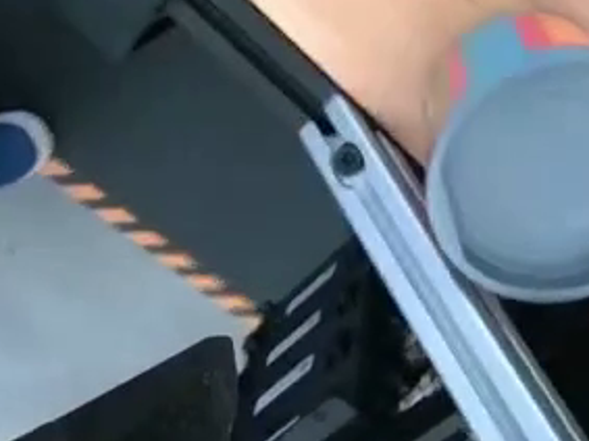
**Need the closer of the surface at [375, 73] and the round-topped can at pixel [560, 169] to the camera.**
round-topped can at pixel [560, 169]

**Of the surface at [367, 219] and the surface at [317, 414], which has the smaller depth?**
surface at [367, 219]

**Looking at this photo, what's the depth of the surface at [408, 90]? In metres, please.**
0.209

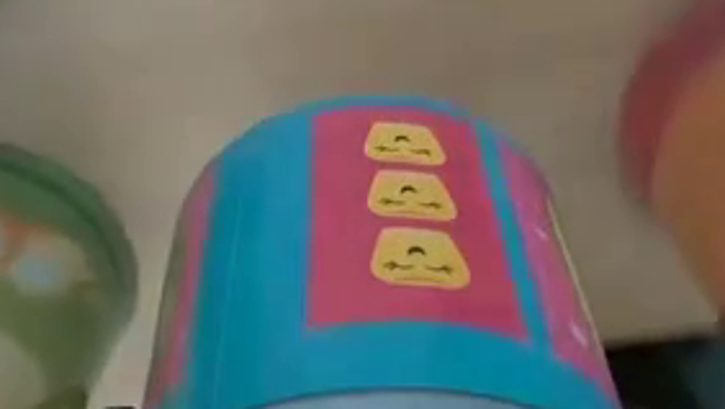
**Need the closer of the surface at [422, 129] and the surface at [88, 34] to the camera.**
surface at [422, 129]

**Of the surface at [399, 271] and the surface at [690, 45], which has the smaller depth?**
surface at [399, 271]

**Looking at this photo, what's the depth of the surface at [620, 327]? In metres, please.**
0.213

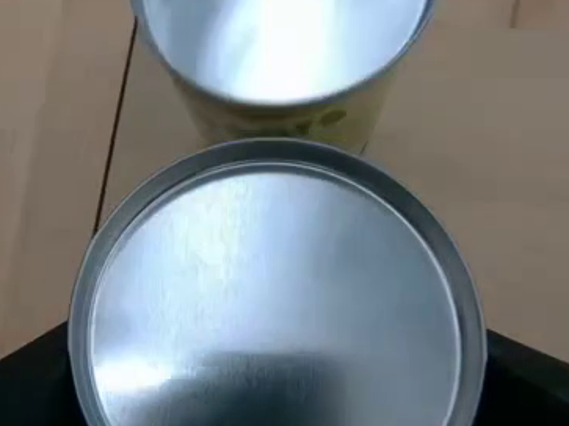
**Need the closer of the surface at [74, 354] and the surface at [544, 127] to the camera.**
surface at [74, 354]

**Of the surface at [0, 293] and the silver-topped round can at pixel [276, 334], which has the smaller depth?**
silver-topped round can at pixel [276, 334]

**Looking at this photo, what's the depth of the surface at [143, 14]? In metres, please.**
0.111

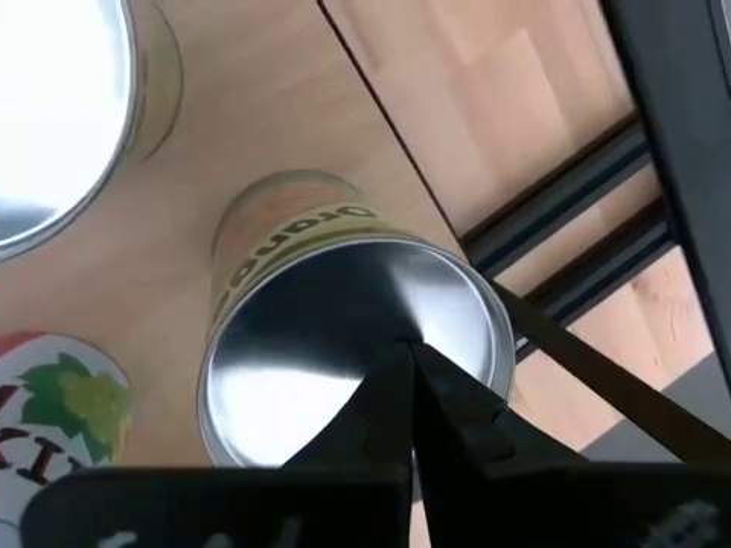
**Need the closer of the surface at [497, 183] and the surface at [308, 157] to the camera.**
surface at [308, 157]

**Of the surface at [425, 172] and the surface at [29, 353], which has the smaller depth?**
surface at [29, 353]

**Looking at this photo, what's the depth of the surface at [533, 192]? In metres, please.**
0.278

